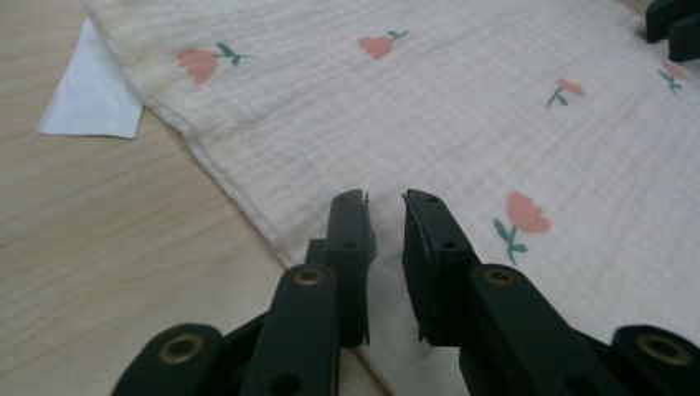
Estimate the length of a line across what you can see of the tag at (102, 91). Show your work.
Physical size ≈ 3.3 cm
Edge pixels: (62, 74), (141, 109)
Apparent size = √((141 − 62)² + (109 − 74)²) = 86 px
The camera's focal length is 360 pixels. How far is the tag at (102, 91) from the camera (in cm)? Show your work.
Distance from the camera = focal length × physical size / apparent size = 360 × 3.3 / 86 = 13.8 cm
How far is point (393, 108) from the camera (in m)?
0.14
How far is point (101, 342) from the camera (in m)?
0.09
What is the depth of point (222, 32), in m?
0.15
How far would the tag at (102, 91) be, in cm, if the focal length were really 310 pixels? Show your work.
Distance from the camera = focal length × physical size / apparent size = 310 × 3.3 / 86 = 11.9 cm
